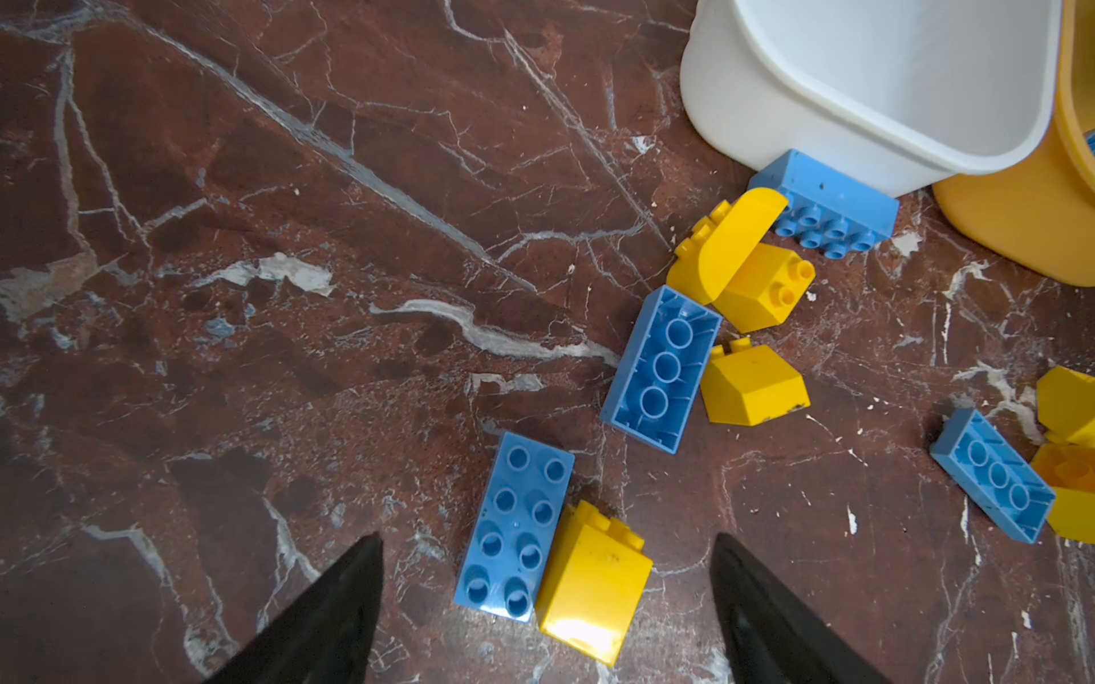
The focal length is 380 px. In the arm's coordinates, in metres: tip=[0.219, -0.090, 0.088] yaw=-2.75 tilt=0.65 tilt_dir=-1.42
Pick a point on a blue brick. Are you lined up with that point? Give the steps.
Blue brick: pixel (530, 476)
Where the gripper would land if lowered vertically: (514, 503)
Error right in the image ≈ 0.007 m
Error up in the image ≈ 0.009 m
Image right, in the arm's axes = (cos(yaw), sin(yaw)) = (cos(-2.75), sin(-2.75)) = (-0.924, -0.382)
Image up, in the arm's axes = (-sin(yaw), cos(yaw)) = (0.382, -0.924)
Move = error right * image right + error up * image up = 0.007 * (-0.924, -0.382) + 0.009 * (0.382, -0.924) = (-0.003, -0.011) m
New position = tip + move = (0.219, -0.090) + (-0.003, -0.011) = (0.216, -0.101) m
Length of the move = sqrt((-0.003)^2 + (-0.011)^2) = 0.011 m
Lined up (within 0.02 m)? 0.011 < 0.02, so yes
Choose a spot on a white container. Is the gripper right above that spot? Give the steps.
White container: pixel (907, 91)
Where the gripper would land if lowered vertically: (514, 503)
Error right in the image ≈ 0.240 m
Error up in the image ≈ 0.214 m
Image right, in the arm's axes = (cos(yaw), sin(yaw)) = (cos(-2.75), sin(-2.75)) = (-0.924, -0.382)
Image up, in the arm's axes = (-sin(yaw), cos(yaw)) = (0.382, -0.924)
Move = error right * image right + error up * image up = 0.240 * (-0.924, -0.382) + 0.214 * (0.382, -0.924) = (-0.140, -0.289) m
New position = tip + move = (0.219, -0.090) + (-0.140, -0.289) = (0.079, -0.379) m
Length of the move = sqrt((-0.140)^2 + (-0.289)^2) = 0.321 m
Lined up (within 0.02 m)? 0.321 >= 0.02, so no
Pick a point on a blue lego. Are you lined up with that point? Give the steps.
Blue lego: pixel (656, 383)
Where the gripper would land if lowered vertically: (514, 503)
Error right in the image ≈ 0.065 m
Error up in the image ≈ 0.046 m
Image right, in the arm's axes = (cos(yaw), sin(yaw)) = (cos(-2.75), sin(-2.75)) = (-0.924, -0.382)
Image up, in the arm's axes = (-sin(yaw), cos(yaw)) = (0.382, -0.924)
Move = error right * image right + error up * image up = 0.065 * (-0.924, -0.382) + 0.046 * (0.382, -0.924) = (-0.042, -0.067) m
New position = tip + move = (0.219, -0.090) + (-0.042, -0.067) = (0.177, -0.157) m
Length of the move = sqrt((-0.042)^2 + (-0.067)^2) = 0.079 m
Lined up (within 0.02 m)? 0.079 >= 0.02, so no
